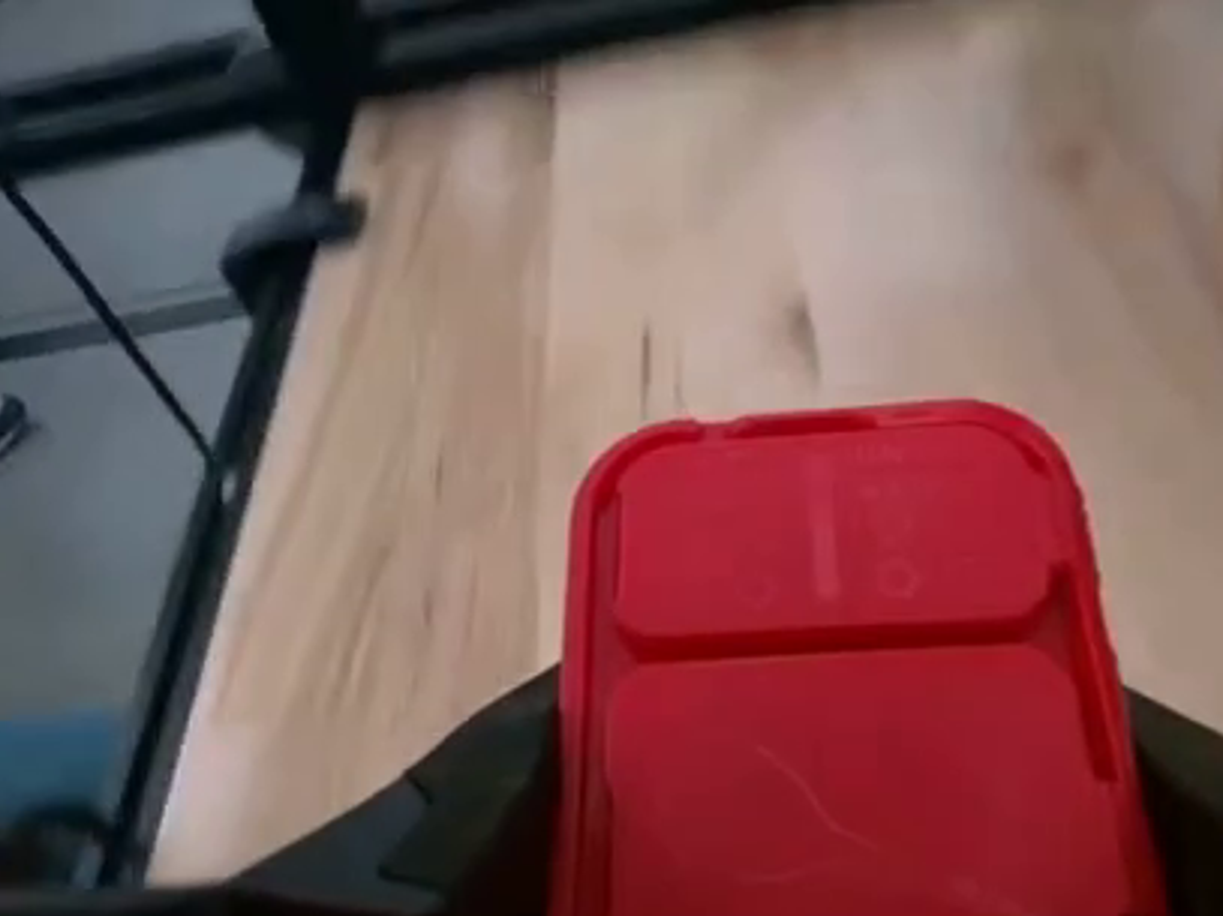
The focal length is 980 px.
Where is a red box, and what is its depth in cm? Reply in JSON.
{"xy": [857, 875], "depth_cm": 6.9}
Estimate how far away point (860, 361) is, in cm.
27.3
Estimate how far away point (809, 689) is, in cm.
7.6
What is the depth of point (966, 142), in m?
0.321
